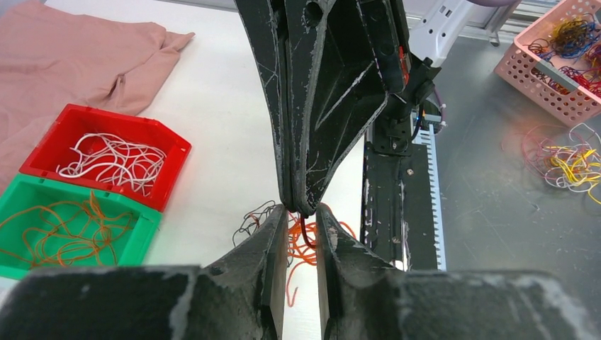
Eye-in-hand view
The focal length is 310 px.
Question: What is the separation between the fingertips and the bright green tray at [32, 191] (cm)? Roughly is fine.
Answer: 44 cm.

